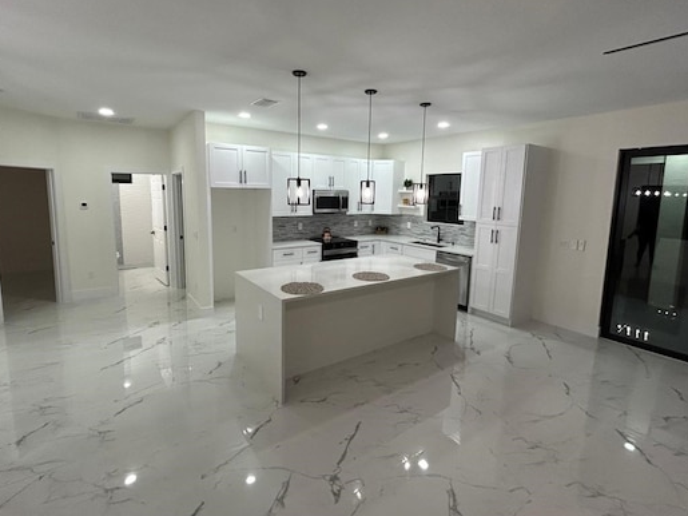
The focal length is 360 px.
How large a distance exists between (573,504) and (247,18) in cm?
341

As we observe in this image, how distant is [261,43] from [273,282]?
193cm

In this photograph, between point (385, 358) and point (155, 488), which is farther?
point (385, 358)

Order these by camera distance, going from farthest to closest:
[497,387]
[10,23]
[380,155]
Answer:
[380,155] → [497,387] → [10,23]

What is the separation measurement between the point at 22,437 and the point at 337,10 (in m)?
3.50

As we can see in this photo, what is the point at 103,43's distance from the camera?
7.84ft

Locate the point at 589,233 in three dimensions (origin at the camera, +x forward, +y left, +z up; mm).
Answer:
(4532, -3035, 320)

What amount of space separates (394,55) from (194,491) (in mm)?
3160

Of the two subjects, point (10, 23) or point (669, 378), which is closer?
point (10, 23)

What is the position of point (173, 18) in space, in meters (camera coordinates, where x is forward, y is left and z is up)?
(2.04, 1.03, 1.45)

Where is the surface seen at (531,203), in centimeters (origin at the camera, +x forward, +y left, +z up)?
(474, -244, 72)

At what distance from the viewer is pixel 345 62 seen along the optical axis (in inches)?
108

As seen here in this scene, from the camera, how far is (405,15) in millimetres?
2029

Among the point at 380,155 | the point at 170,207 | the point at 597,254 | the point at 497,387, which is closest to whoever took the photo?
the point at 497,387

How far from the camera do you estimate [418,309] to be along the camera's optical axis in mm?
4364

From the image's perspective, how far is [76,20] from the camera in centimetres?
206

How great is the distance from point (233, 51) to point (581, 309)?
4.91 meters

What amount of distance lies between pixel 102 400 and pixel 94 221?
366cm

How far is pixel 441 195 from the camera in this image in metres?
6.16

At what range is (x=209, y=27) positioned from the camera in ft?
7.11

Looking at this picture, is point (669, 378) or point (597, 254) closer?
point (669, 378)

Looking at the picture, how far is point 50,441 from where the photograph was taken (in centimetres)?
247

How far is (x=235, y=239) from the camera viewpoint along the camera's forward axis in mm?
5818
